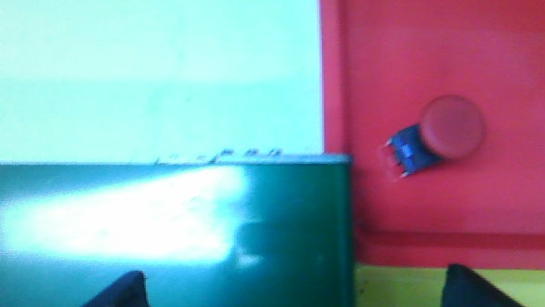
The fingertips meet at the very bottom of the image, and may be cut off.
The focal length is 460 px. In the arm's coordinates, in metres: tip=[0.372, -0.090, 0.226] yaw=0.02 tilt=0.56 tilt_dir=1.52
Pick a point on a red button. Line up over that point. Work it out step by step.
Red button: at (452, 123)
Where the gripper would land: (293, 286)
Offset right in the image ≈ 0.092 m
Offset up in the image ≈ 0.089 m
Image right, in the arm's axes = (cos(yaw), sin(yaw)) = (cos(0.02), sin(0.02)) = (1.000, 0.020)
Image up, in the arm's axes = (-sin(yaw), cos(yaw)) = (-0.020, 1.000)
Move = offset right × image right + offset up × image up = 0.092 × (1.000, 0.020) + 0.089 × (-0.020, 1.000) = (0.090, 0.091) m
Goal = tip + move = (0.372, -0.090) + (0.090, 0.091) = (0.462, 0.001) m
Distance to move = √(0.090² + 0.091²) = 0.128 m
Lined up to begin with (within 0.02 m)? 0.128 ≥ 0.02, so no
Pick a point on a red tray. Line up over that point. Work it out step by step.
Red tray: at (498, 37)
Where the gripper would land: (293, 286)
Offset right in the image ≈ 0.161 m
Offset up in the image ≈ 0.181 m
Image right, in the arm's axes = (cos(yaw), sin(yaw)) = (cos(0.02), sin(0.02)) = (1.000, 0.020)
Image up, in the arm's axes = (-sin(yaw), cos(yaw)) = (-0.020, 1.000)
Move = offset right × image right + offset up × image up = 0.161 × (1.000, 0.020) + 0.181 × (-0.020, 1.000) = (0.157, 0.184) m
Goal = tip + move = (0.372, -0.090) + (0.157, 0.184) = (0.529, 0.094) m
Distance to move = √(0.157² + 0.184²) = 0.242 m
Lined up to begin with (within 0.02 m)? 0.242 ≥ 0.02, so no
